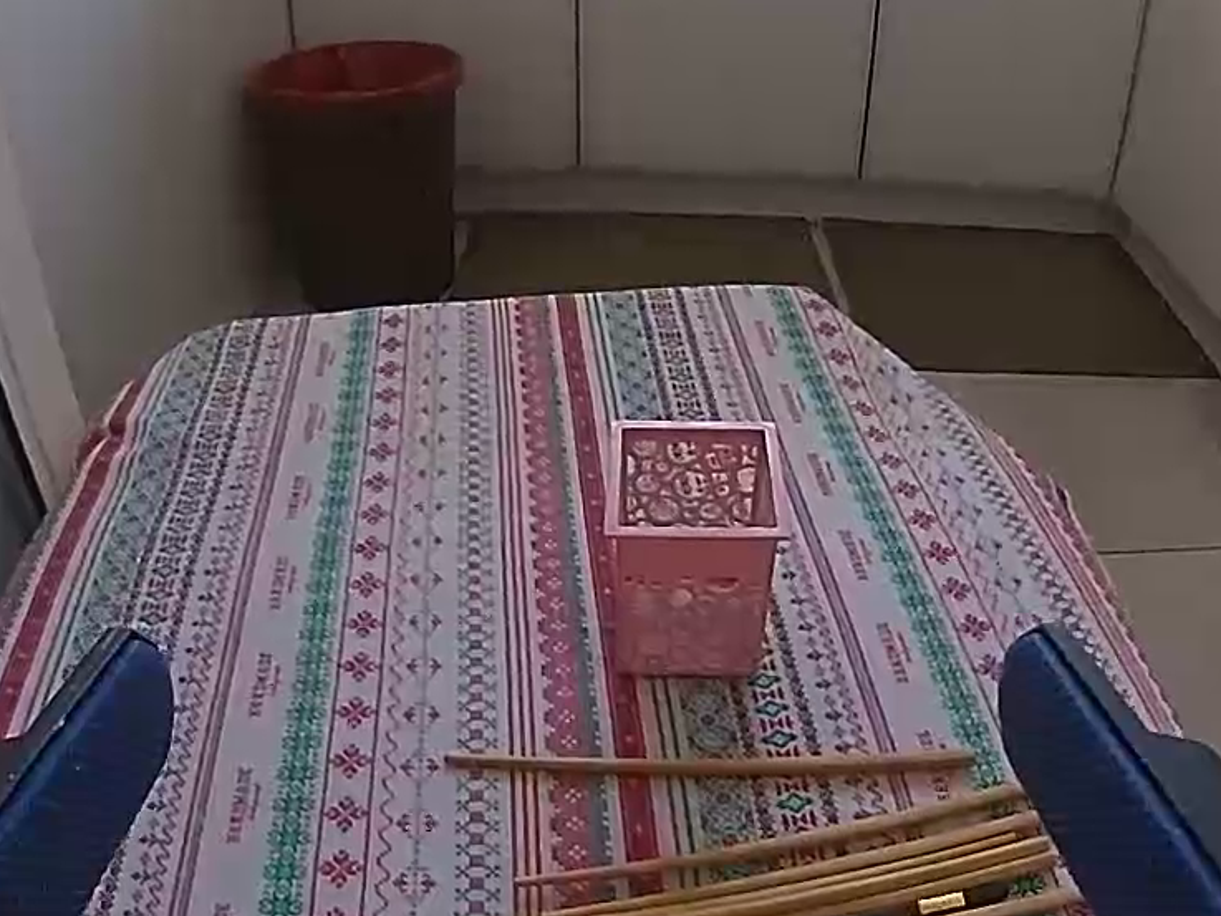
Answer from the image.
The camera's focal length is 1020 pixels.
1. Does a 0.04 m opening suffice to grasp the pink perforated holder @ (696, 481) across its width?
Nope.
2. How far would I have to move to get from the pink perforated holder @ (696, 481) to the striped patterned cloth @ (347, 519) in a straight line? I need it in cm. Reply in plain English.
Measured point to point, the pink perforated holder @ (696, 481) and the striped patterned cloth @ (347, 519) are 21.0 cm apart.
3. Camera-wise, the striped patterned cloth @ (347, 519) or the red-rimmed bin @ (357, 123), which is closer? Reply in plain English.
Measured from the camera, the closer of the striped patterned cloth @ (347, 519) and the red-rimmed bin @ (357, 123) is the striped patterned cloth.
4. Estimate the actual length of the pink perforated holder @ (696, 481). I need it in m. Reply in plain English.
The longest measurement of the pink perforated holder @ (696, 481) is around 0.121 m.
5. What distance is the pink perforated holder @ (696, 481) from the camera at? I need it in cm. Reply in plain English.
The pink perforated holder @ (696, 481) has a depth from the camera of 49.0 cm.
